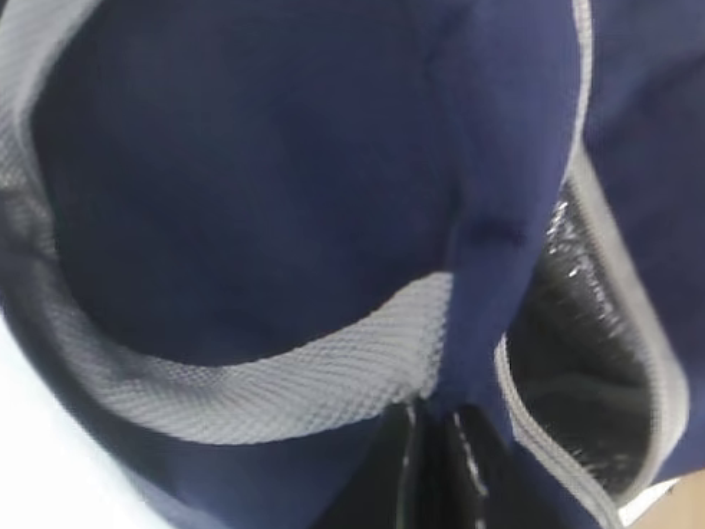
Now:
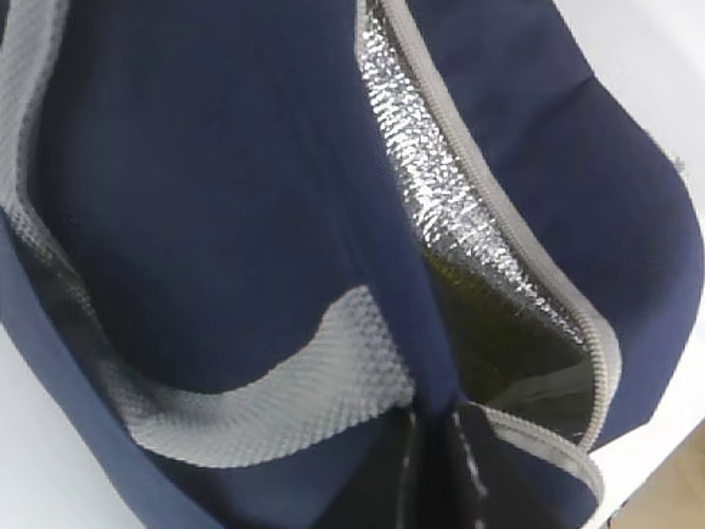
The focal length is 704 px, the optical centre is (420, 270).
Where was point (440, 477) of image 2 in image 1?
on the gripper
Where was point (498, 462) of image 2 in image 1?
on the gripper
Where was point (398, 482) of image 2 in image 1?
on the gripper
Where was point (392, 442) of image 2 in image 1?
on the gripper
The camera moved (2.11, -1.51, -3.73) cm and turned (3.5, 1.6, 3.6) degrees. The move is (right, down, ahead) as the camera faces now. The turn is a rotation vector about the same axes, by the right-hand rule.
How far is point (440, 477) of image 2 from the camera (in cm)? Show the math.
Match in image 1: it moves with the camera, so can't triangulate
Depth ~ 10.5 cm
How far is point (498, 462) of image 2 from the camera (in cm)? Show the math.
Match in image 1: it moves with the camera, so can't triangulate
Depth ~ 9.6 cm
